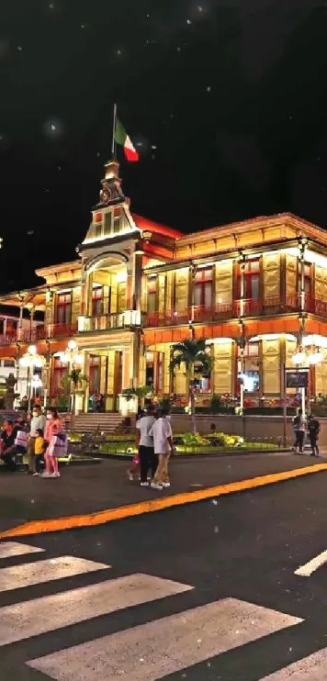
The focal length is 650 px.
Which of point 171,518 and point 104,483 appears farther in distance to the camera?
point 104,483

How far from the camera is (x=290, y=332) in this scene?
3202cm

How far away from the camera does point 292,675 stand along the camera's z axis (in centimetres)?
426

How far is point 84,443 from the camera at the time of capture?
2358cm

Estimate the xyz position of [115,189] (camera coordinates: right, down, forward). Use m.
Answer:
(-3.01, -9.43, 40.35)

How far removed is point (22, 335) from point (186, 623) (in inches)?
1726

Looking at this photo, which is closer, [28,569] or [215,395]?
[28,569]

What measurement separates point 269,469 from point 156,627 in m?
13.1

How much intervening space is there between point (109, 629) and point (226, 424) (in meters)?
25.8

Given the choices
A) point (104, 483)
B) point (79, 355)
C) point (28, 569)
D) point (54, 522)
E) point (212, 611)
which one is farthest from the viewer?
point (79, 355)

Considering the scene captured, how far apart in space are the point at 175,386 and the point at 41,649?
33504 mm

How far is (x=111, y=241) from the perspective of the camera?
129 ft

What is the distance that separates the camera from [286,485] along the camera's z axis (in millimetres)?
15140

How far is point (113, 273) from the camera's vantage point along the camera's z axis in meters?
42.3

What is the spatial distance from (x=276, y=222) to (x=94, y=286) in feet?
46.1

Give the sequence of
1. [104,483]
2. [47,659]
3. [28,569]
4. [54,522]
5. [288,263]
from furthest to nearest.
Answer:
[288,263] > [104,483] > [54,522] > [28,569] > [47,659]

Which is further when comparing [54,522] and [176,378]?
[176,378]

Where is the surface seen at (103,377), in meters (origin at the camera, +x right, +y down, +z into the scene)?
(-3.87, 2.39, 41.71)

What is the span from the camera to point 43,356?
45362 mm

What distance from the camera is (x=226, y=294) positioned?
36.6m

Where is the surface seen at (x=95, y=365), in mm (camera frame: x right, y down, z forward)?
(-4457, 1642, 42239)

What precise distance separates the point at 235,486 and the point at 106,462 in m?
6.70

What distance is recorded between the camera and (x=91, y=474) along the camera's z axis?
53.4ft
